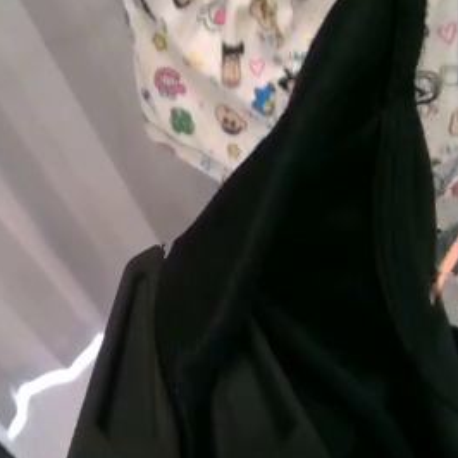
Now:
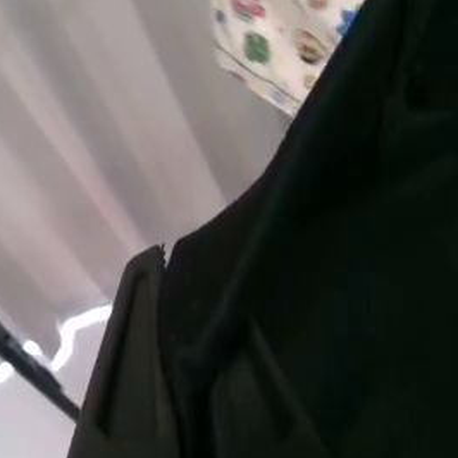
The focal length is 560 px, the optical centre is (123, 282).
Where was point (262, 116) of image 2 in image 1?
[194, 182]
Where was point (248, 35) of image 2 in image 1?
[173, 110]
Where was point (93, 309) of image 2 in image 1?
[48, 373]
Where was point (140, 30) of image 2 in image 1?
[74, 106]
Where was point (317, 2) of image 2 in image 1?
[232, 81]
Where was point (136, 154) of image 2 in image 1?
[79, 221]
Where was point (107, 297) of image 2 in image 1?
[60, 362]
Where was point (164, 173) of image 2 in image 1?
[108, 237]
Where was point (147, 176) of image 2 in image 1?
[91, 241]
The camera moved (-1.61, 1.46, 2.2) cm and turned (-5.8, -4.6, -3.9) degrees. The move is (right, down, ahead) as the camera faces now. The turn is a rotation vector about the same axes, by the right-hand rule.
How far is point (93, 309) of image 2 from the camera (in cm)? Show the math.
Same point in image 1: (48, 373)
Lens distortion: small
Without the rotation = (48, 373) rotated by (5.8, 4.6, 3.9) degrees = (90, 311)
Shift in x = 90 - 93 = -3 px, too small to triangulate
Depth ≈ 165.9 cm
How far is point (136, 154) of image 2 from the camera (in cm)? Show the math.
Same point in image 1: (79, 221)
Lens distortion: small
Without the rotation = (79, 221) rotated by (5.8, 4.6, 3.9) degrees = (130, 162)
Shift in y = 162 - 154 = 8 px, too small to triangulate
Depth ≈ 138.7 cm
